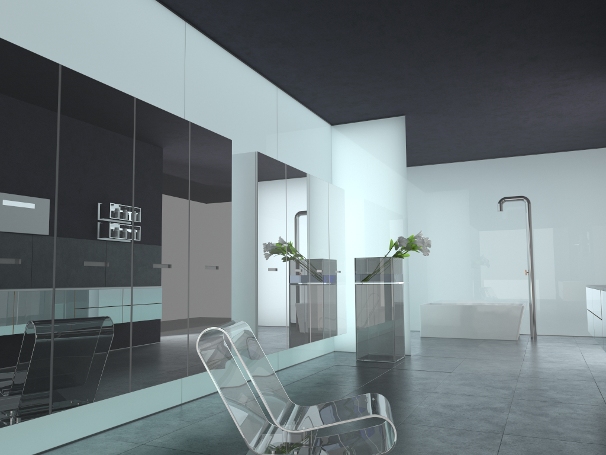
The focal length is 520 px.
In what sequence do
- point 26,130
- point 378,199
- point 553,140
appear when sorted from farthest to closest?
point 553,140 → point 378,199 → point 26,130

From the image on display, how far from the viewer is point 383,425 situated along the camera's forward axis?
3764mm

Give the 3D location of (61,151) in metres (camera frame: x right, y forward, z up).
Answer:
(-1.55, 3.37, 0.56)

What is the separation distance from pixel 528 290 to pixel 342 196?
4692 millimetres

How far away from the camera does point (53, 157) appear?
3.32 m

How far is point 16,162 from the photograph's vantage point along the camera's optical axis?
3079 millimetres

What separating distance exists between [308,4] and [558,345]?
24.1 ft

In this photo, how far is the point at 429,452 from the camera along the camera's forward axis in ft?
11.6

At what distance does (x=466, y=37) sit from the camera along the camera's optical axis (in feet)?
18.7

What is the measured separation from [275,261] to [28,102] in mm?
3313

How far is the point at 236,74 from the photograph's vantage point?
6148 mm

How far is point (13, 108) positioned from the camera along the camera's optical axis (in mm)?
3080

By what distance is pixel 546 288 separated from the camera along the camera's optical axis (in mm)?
10817

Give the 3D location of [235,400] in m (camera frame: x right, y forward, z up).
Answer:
(-0.45, 3.50, -1.08)

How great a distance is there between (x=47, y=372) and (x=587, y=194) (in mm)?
10563

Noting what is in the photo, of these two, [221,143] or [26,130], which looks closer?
[26,130]

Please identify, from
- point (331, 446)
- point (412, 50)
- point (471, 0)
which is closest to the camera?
point (331, 446)

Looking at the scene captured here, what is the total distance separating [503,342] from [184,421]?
701cm

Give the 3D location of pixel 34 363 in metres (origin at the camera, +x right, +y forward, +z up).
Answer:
(-1.60, 3.14, -0.74)

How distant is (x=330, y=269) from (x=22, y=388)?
4.92 m

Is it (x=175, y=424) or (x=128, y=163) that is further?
(x=175, y=424)

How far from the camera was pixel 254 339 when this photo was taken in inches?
154

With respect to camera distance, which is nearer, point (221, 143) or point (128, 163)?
point (128, 163)
